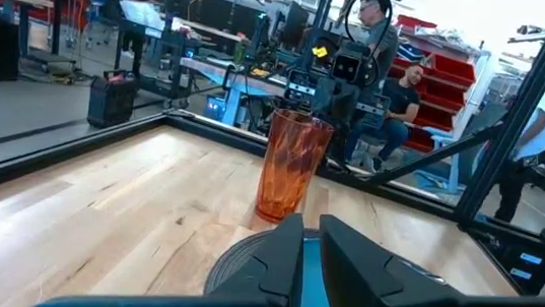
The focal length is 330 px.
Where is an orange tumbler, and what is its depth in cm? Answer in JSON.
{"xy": [301, 133], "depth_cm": 46.8}
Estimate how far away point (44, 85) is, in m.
3.392
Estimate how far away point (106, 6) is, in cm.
365.0
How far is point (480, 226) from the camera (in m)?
0.726
